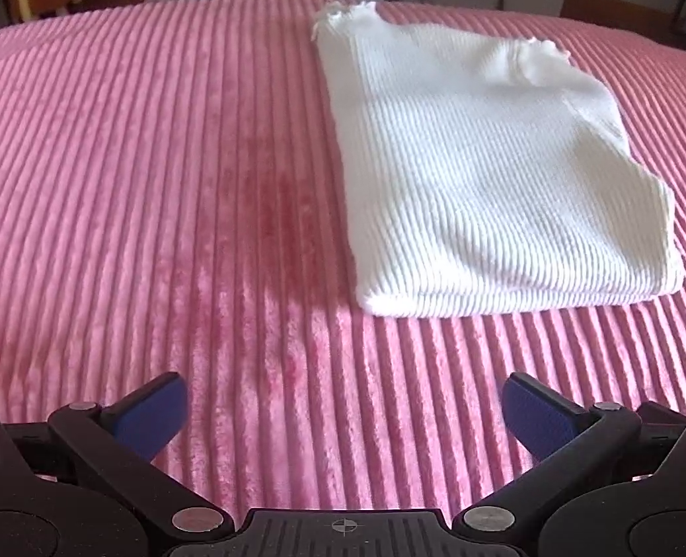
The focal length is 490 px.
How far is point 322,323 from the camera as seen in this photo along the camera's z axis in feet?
0.869

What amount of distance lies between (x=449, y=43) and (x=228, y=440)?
330 millimetres

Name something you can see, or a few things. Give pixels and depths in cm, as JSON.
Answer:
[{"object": "pink ribbed bedspread", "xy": [77, 191], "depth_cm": 31.6}]

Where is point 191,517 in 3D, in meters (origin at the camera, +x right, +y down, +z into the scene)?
(-0.022, 0.035, 0.064)

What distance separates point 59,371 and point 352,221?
0.617 ft

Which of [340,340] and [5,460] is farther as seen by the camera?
[340,340]

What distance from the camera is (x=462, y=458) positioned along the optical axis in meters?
0.231

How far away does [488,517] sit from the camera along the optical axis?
0.064 meters

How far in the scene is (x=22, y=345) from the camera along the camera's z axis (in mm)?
254

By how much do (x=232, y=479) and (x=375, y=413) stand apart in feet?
0.255

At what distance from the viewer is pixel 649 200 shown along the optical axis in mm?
239

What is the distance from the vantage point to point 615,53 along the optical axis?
42.9 cm

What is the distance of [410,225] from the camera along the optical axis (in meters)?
0.243

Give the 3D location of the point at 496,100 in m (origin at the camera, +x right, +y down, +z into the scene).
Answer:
(0.102, -0.118, 0.305)

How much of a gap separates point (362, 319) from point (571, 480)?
0.197m

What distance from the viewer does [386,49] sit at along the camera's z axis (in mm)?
342

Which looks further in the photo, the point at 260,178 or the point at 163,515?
the point at 260,178

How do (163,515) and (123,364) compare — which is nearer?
(163,515)
